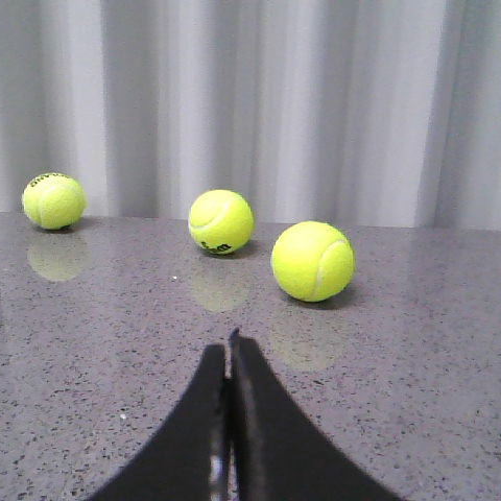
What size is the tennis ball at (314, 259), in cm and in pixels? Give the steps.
Real span ≈ 6.5 cm
Opposite edges: (276, 279), (348, 242)
Span in pixels = √((348 − 276)² + (279 − 242)²) = 81 px
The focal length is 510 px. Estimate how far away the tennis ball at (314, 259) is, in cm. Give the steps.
Distance = focal length × real span ÷ span in pixels = 510 × 6.5 ÷ 81 = 40.9 cm
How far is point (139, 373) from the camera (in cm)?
31.9
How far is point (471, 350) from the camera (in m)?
0.356
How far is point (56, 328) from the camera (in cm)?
37.2
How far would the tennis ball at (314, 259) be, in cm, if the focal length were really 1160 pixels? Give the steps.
Distance = focal length × real span ÷ span in pixels = 1160 × 6.5 ÷ 81 = 93.1 cm
